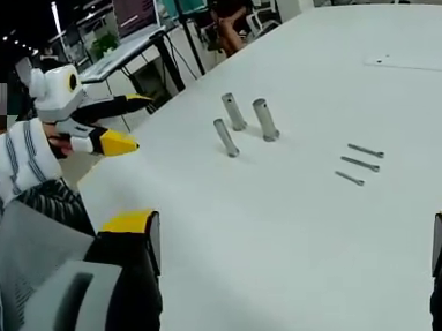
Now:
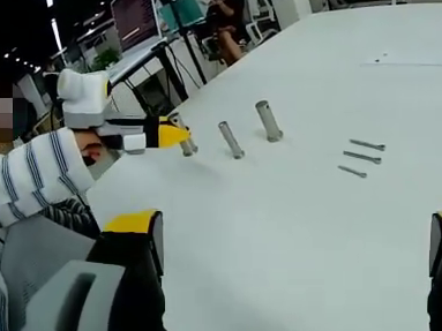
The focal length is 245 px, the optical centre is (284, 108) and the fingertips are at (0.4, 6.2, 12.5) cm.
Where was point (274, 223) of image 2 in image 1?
[268, 227]
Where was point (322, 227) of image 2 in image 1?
[317, 234]
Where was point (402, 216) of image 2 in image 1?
[398, 226]
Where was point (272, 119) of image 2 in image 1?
[269, 118]
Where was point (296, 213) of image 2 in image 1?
[290, 218]
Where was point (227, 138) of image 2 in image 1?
[222, 136]
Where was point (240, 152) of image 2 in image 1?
[235, 151]
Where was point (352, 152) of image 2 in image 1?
[350, 157]
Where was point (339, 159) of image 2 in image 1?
[337, 164]
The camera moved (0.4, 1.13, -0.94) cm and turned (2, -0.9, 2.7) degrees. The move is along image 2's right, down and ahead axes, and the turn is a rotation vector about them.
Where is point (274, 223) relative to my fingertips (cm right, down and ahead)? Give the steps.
In image 1: (268, 227)
Lens distortion: too large to triangulate
Estimated depth ≈ 25.1 cm
Right of the camera ≈ -1.2 cm
Down from the camera ≈ 12.8 cm
From the fingertips = (right, down, depth) − fingertips = (-1.2, 12.8, 25.1) − (0.4, 6.2, 12.5) = (-1.6, 6.6, 12.6) cm
If I closed now, would that point be between the fingertips? no
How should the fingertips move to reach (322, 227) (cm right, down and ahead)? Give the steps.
In image 1: (317, 234)
Lens distortion: large, but it has little effect on this depth
Without the rotation = (317, 234) rotated by (-2, 0.9, -2.7) degrees = (328, 244)
Parallax in y = 244 − 227 = 17 px
Pixels from centre = 244 − 108 = 136 px
Depth = (focal length × move down − pixels from centre × move ahead) ÷ parallax = (245 × 1.13 − 136 × (-0.94)) ÷ 17 = (276.85 − (-127.84)) ÷ 17 = 404.69 ÷ 17 = 23.8 cm
Right of the camera ≈ 4.1 cm
Down from the camera ≈ 12.8 cm
From the fingertips = (right, down, depth) − fingertips = (4.1, 12.8, 23.8) − (0.4, 6.2, 12.5) = (3.7, 6.6, 11.3) cm
If I closed now, would that point be between the fingertips? no
